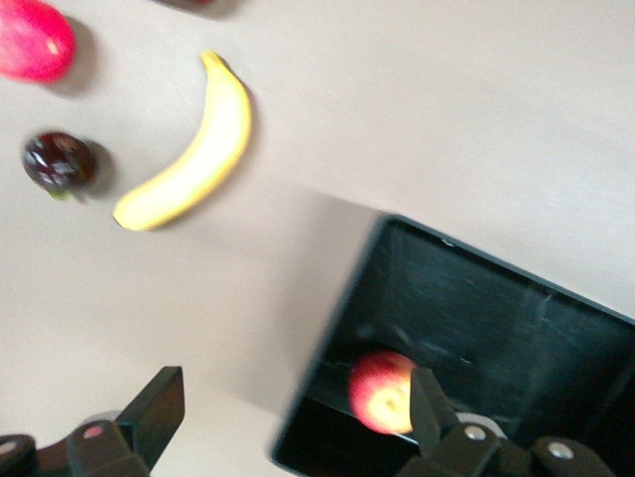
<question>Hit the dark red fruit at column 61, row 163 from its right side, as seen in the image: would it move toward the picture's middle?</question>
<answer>no</answer>
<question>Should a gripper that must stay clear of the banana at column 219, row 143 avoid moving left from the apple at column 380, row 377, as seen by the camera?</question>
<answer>yes</answer>
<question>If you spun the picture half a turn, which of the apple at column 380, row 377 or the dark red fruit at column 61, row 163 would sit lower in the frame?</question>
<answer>the dark red fruit</answer>
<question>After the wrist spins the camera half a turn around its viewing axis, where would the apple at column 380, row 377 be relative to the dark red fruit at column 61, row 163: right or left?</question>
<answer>left</answer>
